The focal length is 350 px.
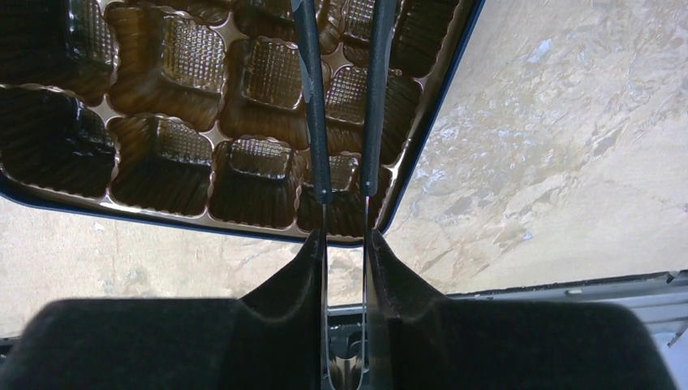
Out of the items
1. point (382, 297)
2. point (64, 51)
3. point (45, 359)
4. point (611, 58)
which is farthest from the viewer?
point (611, 58)

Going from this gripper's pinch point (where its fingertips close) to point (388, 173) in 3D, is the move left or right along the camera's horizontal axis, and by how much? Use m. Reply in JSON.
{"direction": "right", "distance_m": 0.021}

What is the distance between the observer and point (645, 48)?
22.1cm

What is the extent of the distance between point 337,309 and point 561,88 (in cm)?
23.7

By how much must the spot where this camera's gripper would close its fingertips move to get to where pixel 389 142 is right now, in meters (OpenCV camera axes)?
(0.021, -0.045, 0.032)

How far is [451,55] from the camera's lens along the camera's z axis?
5.93 inches

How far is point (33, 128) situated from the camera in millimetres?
159

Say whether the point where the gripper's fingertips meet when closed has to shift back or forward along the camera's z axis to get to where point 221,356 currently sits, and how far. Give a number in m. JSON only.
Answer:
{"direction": "back", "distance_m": 0.116}

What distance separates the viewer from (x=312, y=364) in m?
0.081

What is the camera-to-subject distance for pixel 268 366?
0.168 ft

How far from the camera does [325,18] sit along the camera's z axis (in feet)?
0.509

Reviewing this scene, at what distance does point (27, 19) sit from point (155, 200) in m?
0.087

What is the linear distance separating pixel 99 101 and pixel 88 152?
0.061 meters

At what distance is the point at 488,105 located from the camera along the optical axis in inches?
8.86

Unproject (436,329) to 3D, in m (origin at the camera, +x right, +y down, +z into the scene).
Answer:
(0.009, 0.014, 0.038)

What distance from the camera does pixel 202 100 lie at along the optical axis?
0.586 feet

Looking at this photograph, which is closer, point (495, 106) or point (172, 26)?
point (172, 26)

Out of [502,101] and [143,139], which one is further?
[502,101]

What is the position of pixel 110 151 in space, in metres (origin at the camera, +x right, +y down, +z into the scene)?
(-0.132, -0.027, 0.192)

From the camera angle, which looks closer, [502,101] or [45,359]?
[45,359]

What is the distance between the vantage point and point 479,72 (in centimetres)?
21.2

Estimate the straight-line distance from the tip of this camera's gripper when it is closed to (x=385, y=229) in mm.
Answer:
43

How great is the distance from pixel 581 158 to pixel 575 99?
4.9cm

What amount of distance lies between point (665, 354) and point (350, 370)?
39.6 cm

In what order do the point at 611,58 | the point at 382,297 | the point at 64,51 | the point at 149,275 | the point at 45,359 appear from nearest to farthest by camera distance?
the point at 45,359
the point at 382,297
the point at 64,51
the point at 611,58
the point at 149,275

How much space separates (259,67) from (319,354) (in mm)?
146

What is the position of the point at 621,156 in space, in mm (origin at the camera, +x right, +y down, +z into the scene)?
(206, -34, 265)
